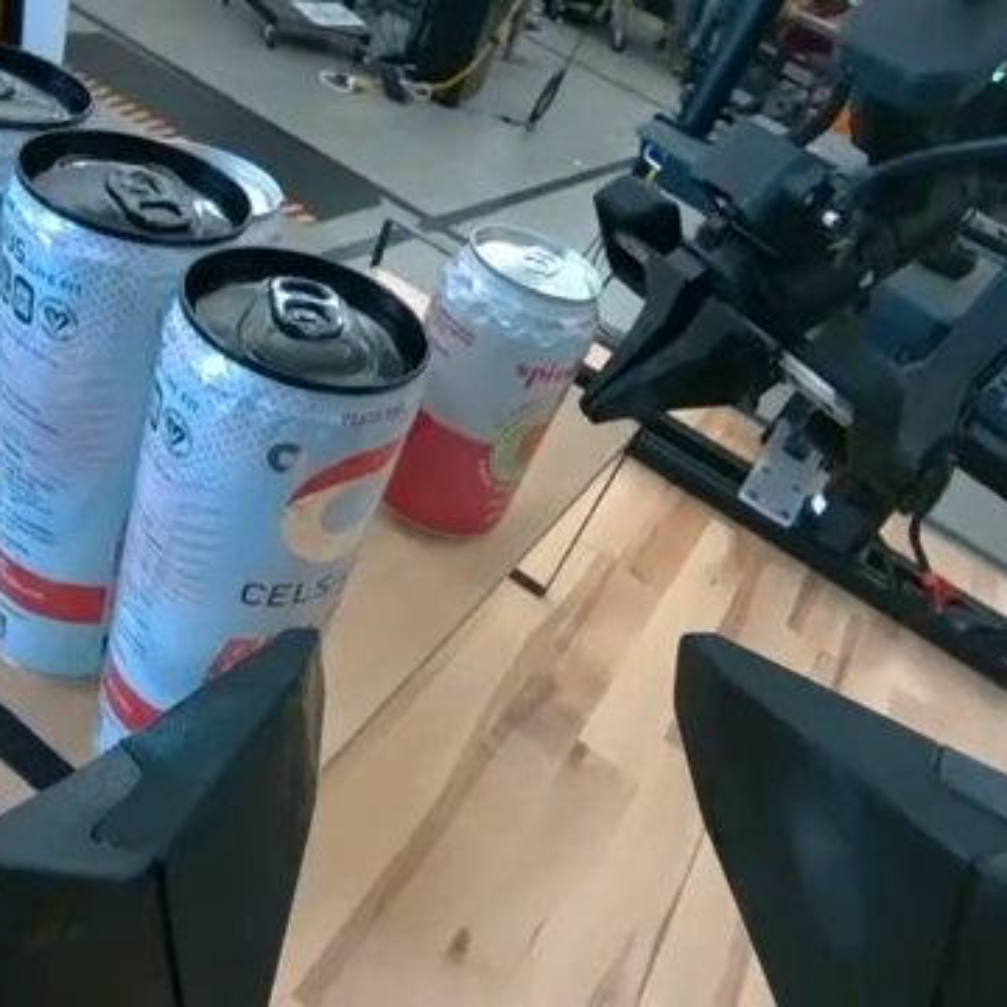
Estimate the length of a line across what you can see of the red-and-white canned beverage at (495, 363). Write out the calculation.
Actual size: about 12.9 cm
Edges: (429, 531), (545, 240)
Apparent size = sqrt((545 - 429)^2 + (531 - 240)^2) = 313 px
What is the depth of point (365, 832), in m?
0.449
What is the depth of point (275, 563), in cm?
20.2
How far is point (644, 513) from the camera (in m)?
0.748
